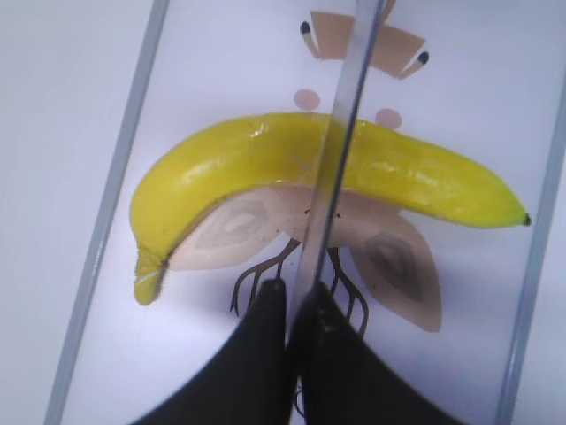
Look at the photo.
Input: How far off is the banana seen at (240, 155) from the board seen at (178, 355) (mm)? Return JSON.
Output: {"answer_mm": 108}
Input: From this vantage point, how far off is the surface at (333, 254) (mm)? Return JSON.
Output: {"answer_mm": 221}
Input: Find the distance between the surface at (228, 191) and the surface at (554, 213). I need it in mm. Return JSON.
Output: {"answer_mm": 169}
